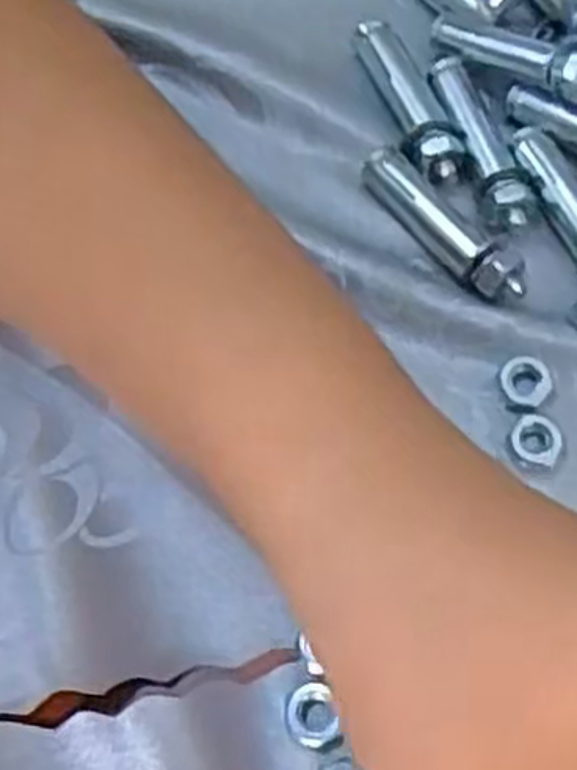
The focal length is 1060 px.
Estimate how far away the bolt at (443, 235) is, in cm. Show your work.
Edges: (364, 162), (521, 298)
Real span ≈ 5.5 cm
Span in pixels = √((521 - 364)² + (298 - 162)²) = 208 px
Distance from the camera = focal length · real span / span in pixels = 1060 · 5.5 / 208 = 28.0 cm
